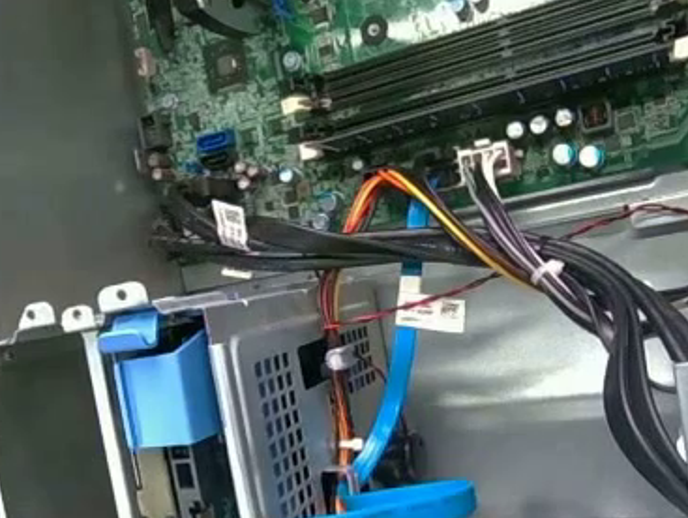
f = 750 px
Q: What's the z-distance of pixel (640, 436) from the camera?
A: Approximately 19.3 centimetres.
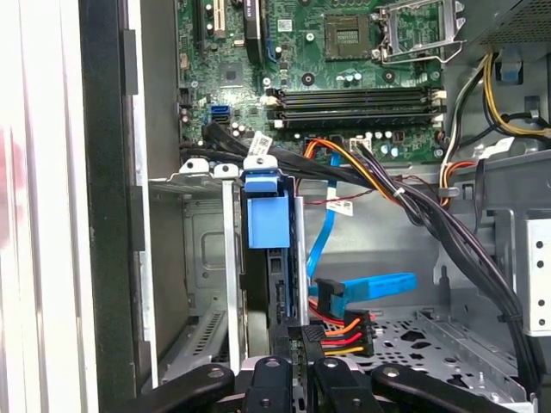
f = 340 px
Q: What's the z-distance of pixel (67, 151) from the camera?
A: Approximately 33.3 centimetres.
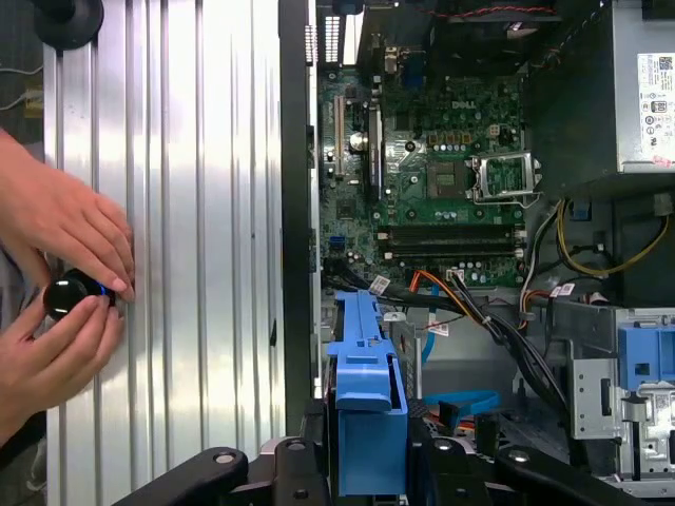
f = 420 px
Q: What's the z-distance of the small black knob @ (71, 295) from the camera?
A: Approximately 41.7 centimetres.
